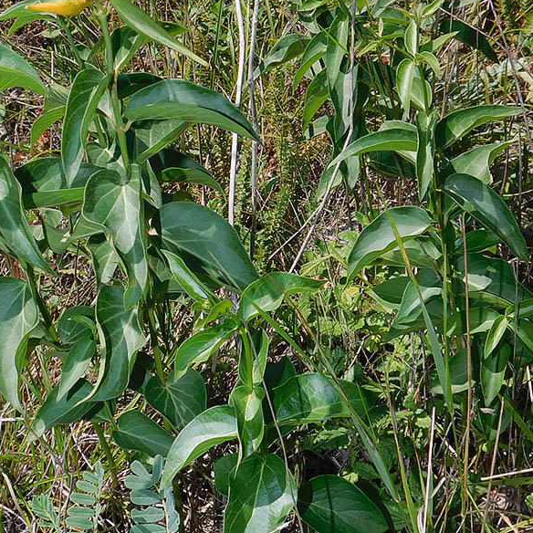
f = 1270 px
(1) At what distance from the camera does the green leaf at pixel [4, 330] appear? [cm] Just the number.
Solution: 73.8
